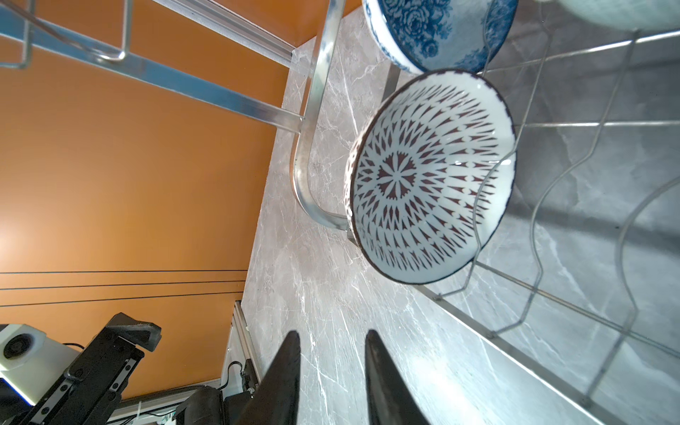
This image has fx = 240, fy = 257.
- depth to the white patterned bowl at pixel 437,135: 16.5 centimetres
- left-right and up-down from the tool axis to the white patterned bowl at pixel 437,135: Right: 7.1 centimetres and up: 5.6 centimetres
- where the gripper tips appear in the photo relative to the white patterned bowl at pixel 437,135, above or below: Below
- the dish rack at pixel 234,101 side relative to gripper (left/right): Left
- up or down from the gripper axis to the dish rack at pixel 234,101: Up
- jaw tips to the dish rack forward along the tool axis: 10.3 centimetres
